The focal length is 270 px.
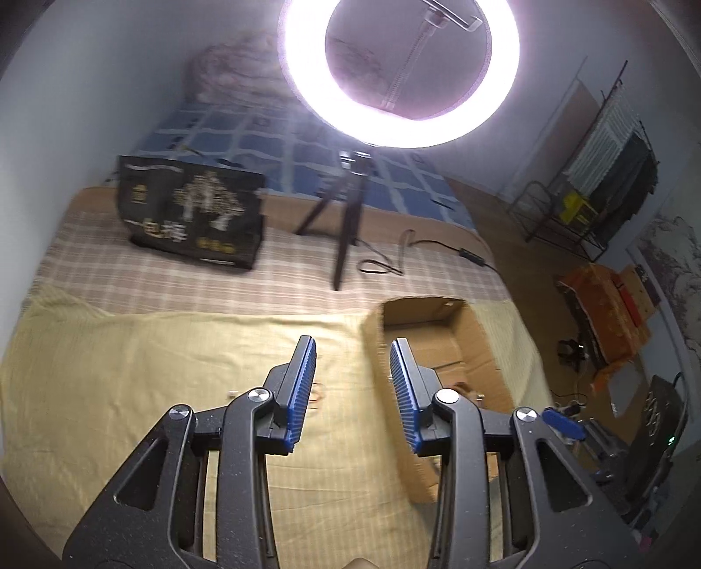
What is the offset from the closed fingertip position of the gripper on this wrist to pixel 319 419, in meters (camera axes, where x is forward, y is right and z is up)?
(0.150, -0.037, -0.131)

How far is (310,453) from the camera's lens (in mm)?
252

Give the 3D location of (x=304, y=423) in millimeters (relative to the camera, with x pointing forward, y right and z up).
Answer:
(272, -53, -168)

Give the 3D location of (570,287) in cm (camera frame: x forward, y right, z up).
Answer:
(131.8, 141.1, -7.5)

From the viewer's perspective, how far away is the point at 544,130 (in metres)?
1.47

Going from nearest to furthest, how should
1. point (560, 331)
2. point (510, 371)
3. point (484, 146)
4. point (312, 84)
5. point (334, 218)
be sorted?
1. point (312, 84)
2. point (510, 371)
3. point (334, 218)
4. point (560, 331)
5. point (484, 146)

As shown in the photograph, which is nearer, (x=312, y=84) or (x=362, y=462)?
(x=312, y=84)

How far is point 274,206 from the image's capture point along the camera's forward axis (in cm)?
48.7

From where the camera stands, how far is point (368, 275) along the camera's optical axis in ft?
1.49

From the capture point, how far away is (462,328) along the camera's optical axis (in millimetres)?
399

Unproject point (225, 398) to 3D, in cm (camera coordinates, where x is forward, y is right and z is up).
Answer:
(26.0, -14.2, -13.9)

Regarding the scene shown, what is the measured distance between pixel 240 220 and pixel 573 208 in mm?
2314

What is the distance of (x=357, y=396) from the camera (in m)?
0.31

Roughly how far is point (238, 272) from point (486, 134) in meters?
1.91

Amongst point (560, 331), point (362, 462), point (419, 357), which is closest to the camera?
point (362, 462)

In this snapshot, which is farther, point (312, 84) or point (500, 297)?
point (500, 297)

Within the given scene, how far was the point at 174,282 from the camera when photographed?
1.050ft

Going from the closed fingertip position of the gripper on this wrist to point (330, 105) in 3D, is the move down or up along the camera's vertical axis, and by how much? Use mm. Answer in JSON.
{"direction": "up", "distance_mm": 212}

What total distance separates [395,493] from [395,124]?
17.09 inches

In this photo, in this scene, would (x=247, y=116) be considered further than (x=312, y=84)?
Yes

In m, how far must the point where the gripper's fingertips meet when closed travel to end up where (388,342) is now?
0.25

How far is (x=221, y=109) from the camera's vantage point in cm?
75.4

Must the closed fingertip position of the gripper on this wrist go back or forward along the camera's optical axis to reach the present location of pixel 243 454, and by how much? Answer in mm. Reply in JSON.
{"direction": "back", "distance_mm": 79}

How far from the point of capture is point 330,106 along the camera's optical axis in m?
0.24

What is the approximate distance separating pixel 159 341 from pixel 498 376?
457 millimetres

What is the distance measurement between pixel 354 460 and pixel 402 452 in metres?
0.06

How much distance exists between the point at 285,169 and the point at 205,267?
354 millimetres
